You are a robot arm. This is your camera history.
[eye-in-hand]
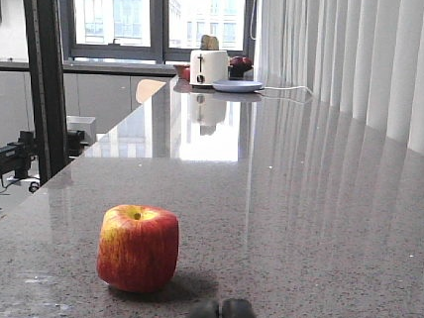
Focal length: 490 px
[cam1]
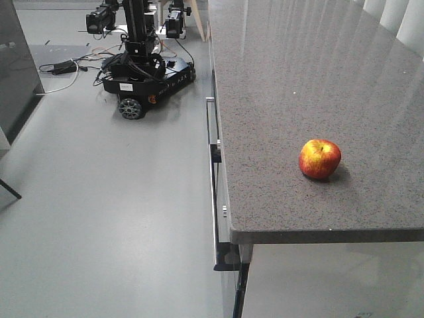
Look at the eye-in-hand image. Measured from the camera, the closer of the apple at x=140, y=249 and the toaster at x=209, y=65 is the apple.
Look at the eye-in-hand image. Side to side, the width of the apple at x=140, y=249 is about 0.06 m.
